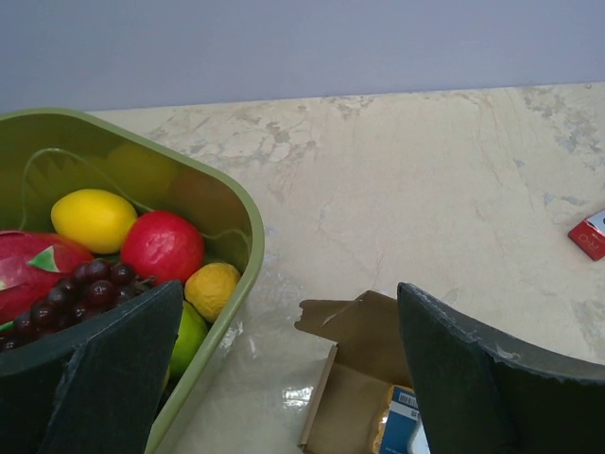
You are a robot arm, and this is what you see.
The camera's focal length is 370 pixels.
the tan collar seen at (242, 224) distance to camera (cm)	not visible
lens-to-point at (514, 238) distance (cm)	49.8
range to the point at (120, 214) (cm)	38.0
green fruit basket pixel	(241, 218)
